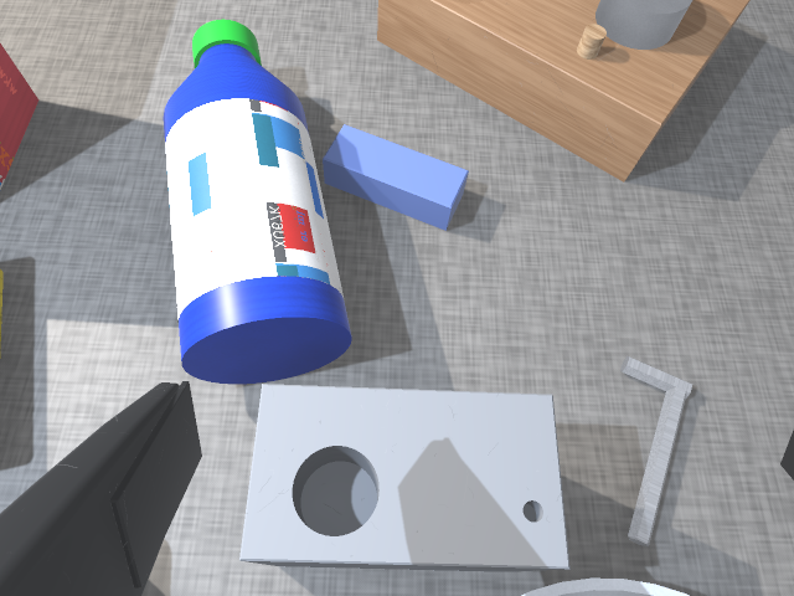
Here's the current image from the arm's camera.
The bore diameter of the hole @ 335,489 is 22 mm.
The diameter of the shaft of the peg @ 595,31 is 10 mm.
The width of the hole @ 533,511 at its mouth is 5 mm.
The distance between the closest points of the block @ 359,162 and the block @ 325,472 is 98 mm.
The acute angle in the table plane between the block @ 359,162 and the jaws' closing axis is 22°.
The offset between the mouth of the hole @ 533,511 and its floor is 7 mm.
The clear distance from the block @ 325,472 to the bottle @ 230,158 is 24 mm.
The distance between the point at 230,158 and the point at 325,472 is 114 mm.
